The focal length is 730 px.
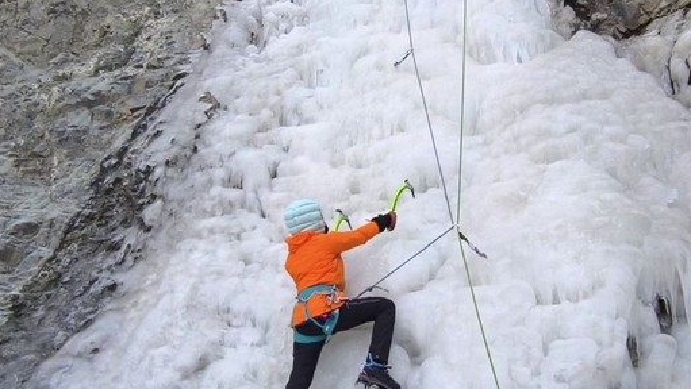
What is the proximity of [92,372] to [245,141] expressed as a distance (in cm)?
196

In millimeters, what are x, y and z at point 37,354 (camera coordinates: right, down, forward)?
(-1909, 992, 4704)

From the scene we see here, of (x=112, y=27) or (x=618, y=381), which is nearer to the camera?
(x=618, y=381)

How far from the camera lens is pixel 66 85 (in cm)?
723

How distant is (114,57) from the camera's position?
23.8 ft

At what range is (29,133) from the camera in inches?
276

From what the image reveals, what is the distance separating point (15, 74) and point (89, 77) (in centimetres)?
79

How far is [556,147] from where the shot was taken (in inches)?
182

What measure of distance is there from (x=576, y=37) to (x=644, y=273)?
2363 mm

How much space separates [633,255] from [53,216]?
4811 mm

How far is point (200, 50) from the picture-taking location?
659 cm

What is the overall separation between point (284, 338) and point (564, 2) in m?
3.77

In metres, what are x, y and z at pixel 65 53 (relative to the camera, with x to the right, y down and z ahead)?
(-2.84, -1.44, 7.57)

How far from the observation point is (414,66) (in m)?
5.54

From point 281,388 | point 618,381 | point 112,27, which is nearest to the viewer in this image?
point 618,381

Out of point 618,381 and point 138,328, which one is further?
point 138,328

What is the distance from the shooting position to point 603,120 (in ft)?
15.5

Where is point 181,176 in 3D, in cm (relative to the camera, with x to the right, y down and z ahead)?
(-120, -14, 545)

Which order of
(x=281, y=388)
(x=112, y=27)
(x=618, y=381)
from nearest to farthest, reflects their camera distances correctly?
(x=618, y=381) → (x=281, y=388) → (x=112, y=27)

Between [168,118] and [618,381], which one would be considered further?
[168,118]

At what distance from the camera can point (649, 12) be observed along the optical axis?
5622mm

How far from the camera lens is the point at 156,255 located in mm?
5082

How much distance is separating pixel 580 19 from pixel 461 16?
106cm
